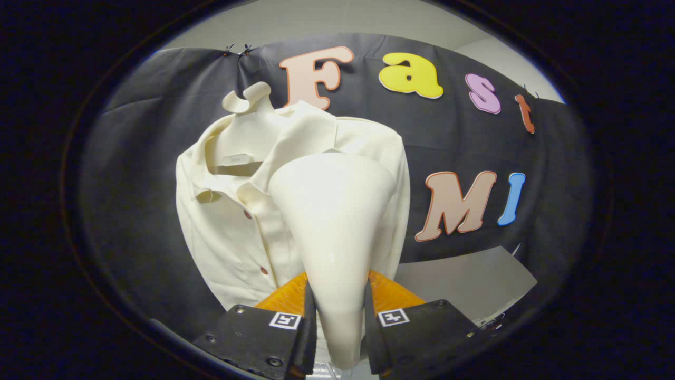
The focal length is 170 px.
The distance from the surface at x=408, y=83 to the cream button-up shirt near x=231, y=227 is 65.5 cm.
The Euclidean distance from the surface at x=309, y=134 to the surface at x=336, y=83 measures 44.0 cm.
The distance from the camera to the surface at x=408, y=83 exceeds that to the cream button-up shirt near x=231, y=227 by 22.4 cm.
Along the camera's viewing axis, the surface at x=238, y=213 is 19.2 cm out.
